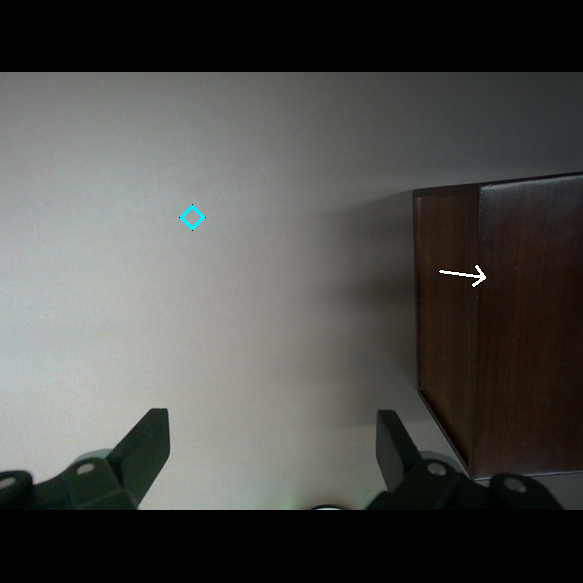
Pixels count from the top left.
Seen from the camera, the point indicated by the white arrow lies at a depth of 358 mm.
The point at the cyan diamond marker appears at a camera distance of 563 mm.
